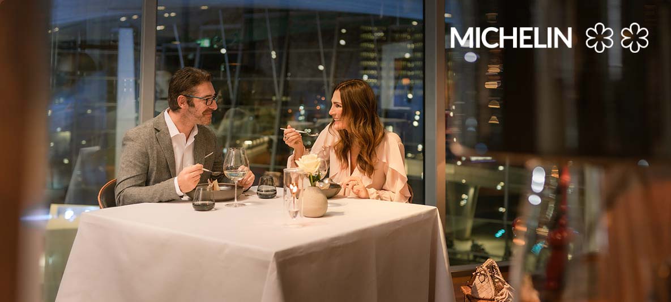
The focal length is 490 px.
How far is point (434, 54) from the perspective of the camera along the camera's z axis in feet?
11.3

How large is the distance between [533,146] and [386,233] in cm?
153

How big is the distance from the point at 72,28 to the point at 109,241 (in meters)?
2.33

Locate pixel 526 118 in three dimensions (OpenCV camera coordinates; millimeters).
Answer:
(90, -15, 231)

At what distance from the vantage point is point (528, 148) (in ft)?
0.79

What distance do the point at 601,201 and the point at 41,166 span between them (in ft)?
10.9

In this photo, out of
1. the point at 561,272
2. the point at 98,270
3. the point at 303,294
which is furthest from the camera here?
the point at 98,270

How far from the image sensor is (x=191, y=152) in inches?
97.4

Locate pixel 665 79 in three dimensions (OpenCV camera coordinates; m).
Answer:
(0.16, -0.04, 0.24)

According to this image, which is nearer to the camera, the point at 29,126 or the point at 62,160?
the point at 29,126

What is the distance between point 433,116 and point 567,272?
321 cm

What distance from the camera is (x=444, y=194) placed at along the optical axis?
3.48m

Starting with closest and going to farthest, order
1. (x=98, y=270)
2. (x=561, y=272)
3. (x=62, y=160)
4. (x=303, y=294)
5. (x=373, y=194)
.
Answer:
1. (x=561, y=272)
2. (x=303, y=294)
3. (x=98, y=270)
4. (x=373, y=194)
5. (x=62, y=160)

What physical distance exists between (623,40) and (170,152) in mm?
2240

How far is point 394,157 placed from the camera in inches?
101

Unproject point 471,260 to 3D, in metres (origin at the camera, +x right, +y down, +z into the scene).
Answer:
(1.11, 0.90, 4.04)

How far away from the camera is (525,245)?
1.00 ft

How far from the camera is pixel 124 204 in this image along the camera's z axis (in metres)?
2.12

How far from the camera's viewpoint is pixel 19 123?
2.83 m

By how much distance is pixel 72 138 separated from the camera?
3416mm

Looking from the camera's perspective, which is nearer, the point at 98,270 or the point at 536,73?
the point at 536,73

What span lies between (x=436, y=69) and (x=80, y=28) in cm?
248
